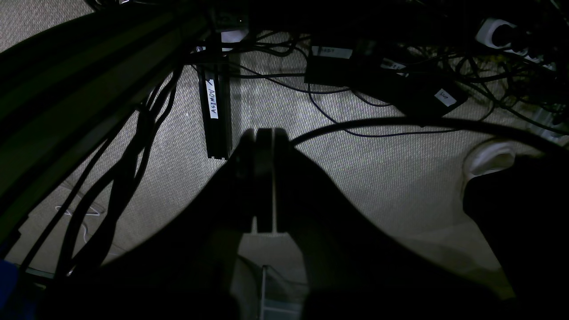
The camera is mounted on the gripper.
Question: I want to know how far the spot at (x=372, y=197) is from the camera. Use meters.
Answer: Around 0.745 m

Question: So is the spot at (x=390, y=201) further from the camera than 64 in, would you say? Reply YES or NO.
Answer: NO

